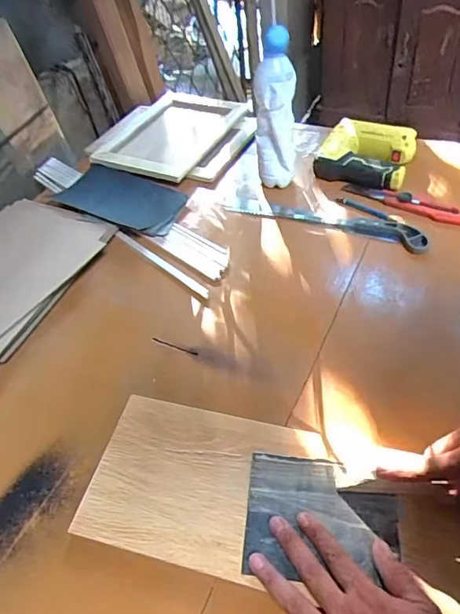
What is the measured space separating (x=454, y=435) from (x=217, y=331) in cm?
30.9

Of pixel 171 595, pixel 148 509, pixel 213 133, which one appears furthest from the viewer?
pixel 213 133

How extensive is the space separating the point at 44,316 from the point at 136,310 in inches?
4.93

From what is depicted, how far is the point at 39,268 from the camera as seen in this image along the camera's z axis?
742mm

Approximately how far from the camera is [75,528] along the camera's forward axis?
0.46 meters

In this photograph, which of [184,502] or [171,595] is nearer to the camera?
[171,595]

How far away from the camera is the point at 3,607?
1.371 feet

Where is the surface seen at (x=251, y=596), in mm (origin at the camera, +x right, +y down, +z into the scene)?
(19, 253, 411)

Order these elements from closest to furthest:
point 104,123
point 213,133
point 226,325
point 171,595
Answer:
point 171,595 < point 226,325 < point 213,133 < point 104,123

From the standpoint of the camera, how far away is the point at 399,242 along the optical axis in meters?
0.71

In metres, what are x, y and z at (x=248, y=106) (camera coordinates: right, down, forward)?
(0.038, -0.416, 0.973)

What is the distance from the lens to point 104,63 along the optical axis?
1.03 metres

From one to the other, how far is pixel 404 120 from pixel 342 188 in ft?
4.87

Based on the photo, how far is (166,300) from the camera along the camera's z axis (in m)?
0.67

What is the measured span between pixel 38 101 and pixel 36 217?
0.28 metres

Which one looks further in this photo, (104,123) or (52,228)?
(104,123)

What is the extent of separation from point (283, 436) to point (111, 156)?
2.068 ft

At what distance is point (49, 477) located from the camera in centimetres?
50.5

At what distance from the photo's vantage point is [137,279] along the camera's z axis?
69.8 cm

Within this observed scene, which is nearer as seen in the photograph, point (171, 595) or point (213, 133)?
point (171, 595)

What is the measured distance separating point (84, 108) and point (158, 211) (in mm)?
478

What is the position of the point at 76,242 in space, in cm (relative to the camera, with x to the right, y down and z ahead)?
(-24.5, -10.3, 74.8)

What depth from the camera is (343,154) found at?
798mm
